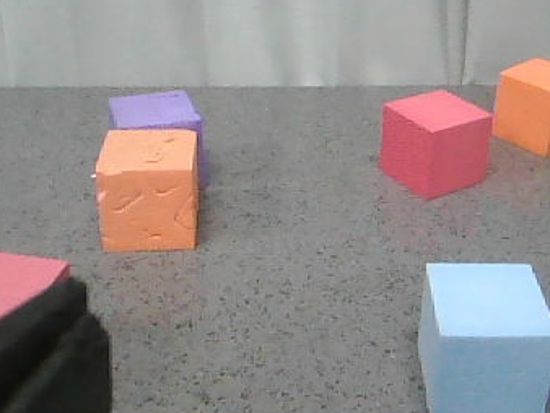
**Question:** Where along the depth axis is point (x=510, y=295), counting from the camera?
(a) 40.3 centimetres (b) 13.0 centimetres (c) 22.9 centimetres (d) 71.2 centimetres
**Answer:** a

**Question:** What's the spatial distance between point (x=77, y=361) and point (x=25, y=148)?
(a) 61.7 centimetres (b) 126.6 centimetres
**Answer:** a

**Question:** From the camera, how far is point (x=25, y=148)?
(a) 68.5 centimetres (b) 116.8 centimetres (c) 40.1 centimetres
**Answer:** a

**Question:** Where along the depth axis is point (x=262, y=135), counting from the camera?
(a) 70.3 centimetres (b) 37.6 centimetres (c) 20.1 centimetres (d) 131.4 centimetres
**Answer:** a

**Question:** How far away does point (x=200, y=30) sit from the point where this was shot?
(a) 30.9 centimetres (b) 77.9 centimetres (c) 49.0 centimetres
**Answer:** b

